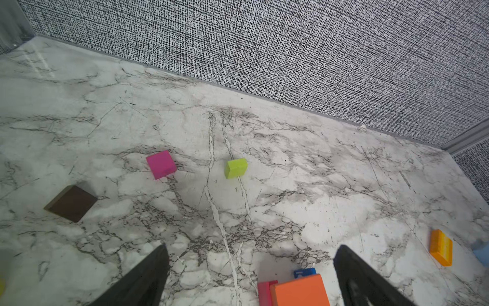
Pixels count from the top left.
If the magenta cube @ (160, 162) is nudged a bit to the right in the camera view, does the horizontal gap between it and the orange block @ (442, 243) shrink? yes
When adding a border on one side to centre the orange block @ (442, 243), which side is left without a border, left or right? left
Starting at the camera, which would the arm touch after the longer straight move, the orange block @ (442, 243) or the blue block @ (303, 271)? the orange block
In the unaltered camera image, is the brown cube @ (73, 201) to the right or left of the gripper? left
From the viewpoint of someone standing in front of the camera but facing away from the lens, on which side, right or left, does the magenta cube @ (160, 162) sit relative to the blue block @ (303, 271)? left
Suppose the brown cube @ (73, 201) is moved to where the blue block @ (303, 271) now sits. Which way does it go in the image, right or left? right
